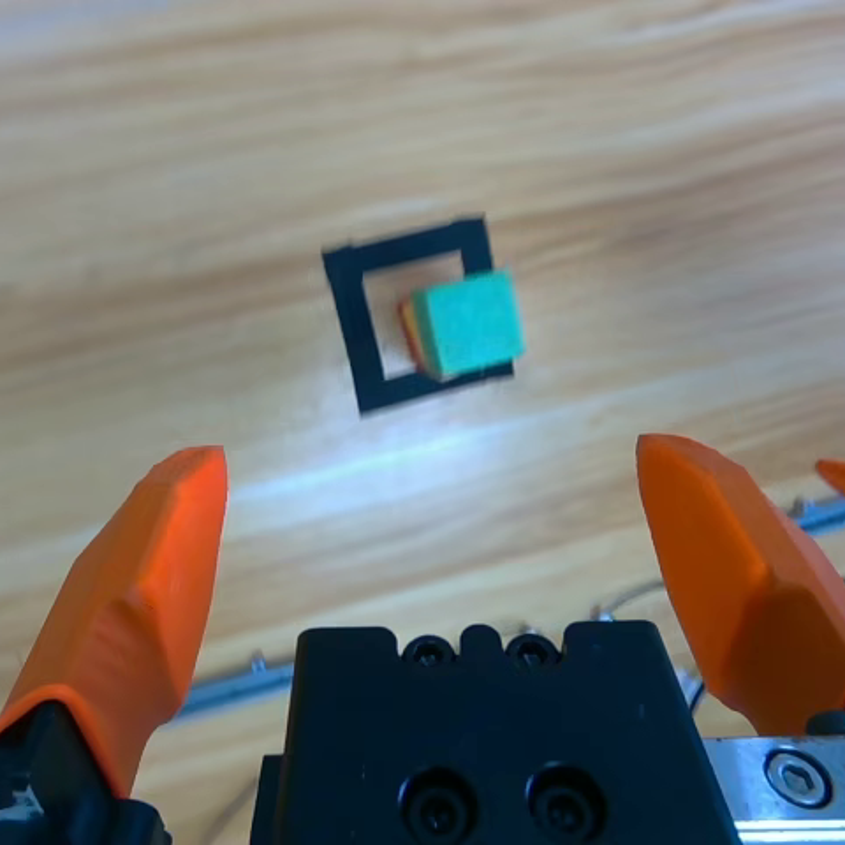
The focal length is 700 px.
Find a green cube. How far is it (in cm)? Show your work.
Pixel: (469, 324)
Opposite edges: (419, 337), (516, 313)
Size in the image = sqrt((516 - 419)^2 + (337 - 313)^2) = 100 px
True size ≈ 5.2 cm
Depth = focal length * true size / size in the image = 700 * 5.2 / 100 = 36.4 cm
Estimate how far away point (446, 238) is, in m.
0.423
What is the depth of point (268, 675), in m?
0.438
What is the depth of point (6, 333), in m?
0.397
